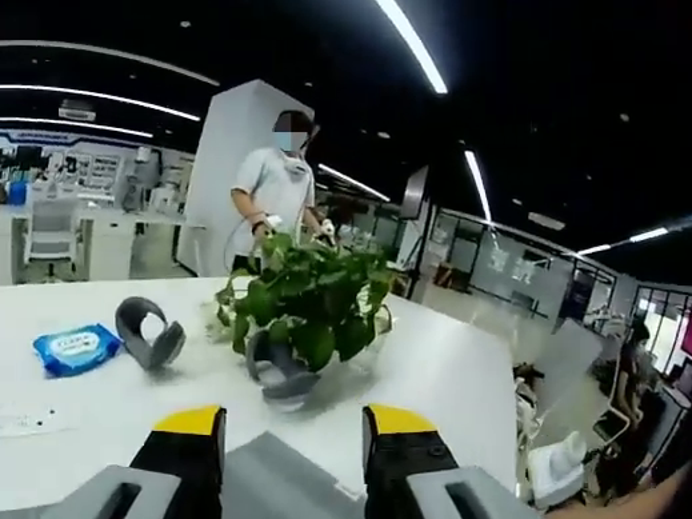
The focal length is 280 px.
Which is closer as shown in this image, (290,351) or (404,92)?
(290,351)

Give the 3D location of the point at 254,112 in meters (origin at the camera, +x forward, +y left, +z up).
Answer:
(2.952, 1.040, 1.794)

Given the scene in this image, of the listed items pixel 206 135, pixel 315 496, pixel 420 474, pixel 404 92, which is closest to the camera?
pixel 420 474

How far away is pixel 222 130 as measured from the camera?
315.0 centimetres

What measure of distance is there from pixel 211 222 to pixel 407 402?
2.98m

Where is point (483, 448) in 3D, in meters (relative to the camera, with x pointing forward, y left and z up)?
(0.439, -0.305, -0.378)

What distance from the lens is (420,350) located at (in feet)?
3.04

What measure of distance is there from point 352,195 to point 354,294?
580.4 cm

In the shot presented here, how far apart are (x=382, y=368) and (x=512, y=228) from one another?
640.2cm

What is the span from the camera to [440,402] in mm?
605

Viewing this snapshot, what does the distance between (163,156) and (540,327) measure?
29.124 ft

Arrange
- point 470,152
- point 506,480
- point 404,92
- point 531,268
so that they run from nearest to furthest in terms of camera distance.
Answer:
point 506,480, point 404,92, point 470,152, point 531,268

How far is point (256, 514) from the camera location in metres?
0.22

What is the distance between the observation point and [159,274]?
293.6 cm

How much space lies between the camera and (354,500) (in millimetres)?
278

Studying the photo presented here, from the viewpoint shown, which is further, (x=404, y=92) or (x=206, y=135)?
(x=206, y=135)

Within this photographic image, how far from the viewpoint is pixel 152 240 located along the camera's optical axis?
3294 millimetres

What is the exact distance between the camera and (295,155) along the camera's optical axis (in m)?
1.66

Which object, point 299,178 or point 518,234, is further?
point 518,234

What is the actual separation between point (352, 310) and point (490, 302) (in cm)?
630.2

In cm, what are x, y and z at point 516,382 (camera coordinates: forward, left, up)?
(84.1, -65.7, -43.2)

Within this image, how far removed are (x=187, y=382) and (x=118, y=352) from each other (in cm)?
16.9

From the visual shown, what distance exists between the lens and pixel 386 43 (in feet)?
7.19
